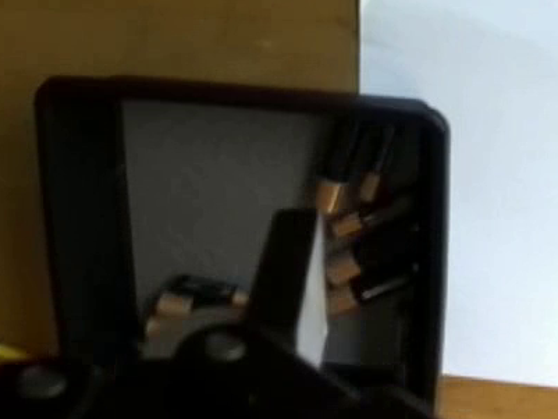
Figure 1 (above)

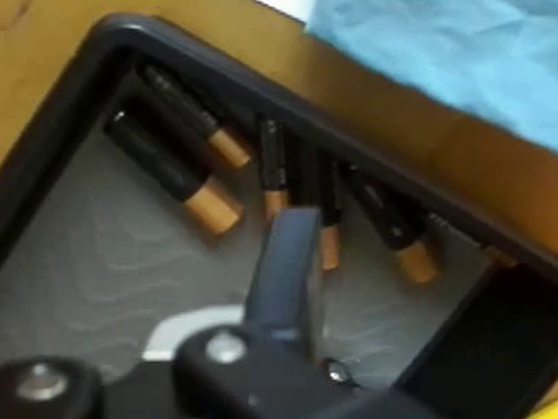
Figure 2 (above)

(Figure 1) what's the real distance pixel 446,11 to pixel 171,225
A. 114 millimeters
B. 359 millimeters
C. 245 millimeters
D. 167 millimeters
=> D
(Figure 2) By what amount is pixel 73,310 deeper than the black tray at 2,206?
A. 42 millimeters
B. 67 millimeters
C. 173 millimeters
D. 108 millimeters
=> B
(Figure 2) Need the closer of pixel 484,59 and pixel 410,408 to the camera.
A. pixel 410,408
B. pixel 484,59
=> A
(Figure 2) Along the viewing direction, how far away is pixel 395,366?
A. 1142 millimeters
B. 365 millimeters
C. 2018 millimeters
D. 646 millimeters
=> B
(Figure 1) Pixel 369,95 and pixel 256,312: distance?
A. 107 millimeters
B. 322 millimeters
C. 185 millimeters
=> B
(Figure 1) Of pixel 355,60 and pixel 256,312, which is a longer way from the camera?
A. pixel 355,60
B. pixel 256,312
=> A
